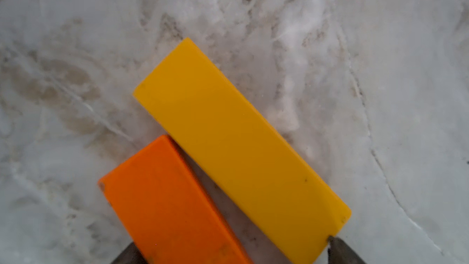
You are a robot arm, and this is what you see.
With respect to the fingers, the orange bar at column 182, row 227 is located on the left.
Relative to where the gripper currently aims, the yellow bar at column 233, row 146 lies 0.2 centimetres to the left and 4.1 centimetres up.
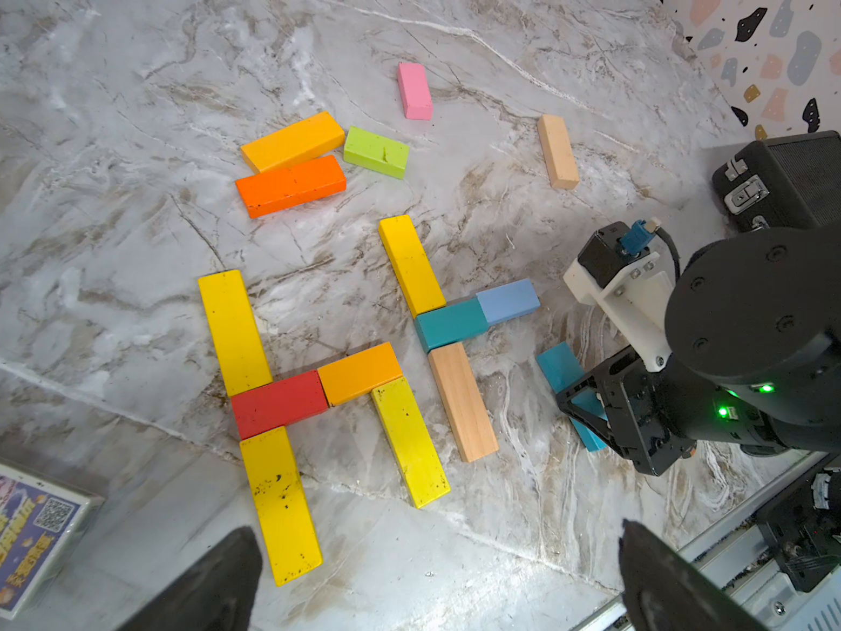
With respect to the fingers, the short teal block at column 450, row 328 is located on the right.
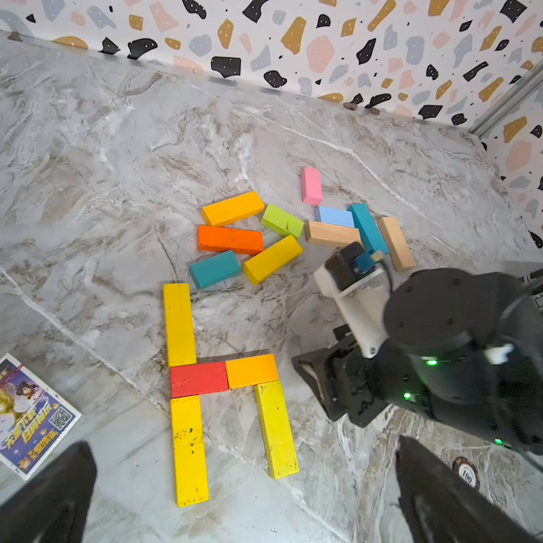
With respect to the fingers, the printed card at column 12, row 416 is located on the left.
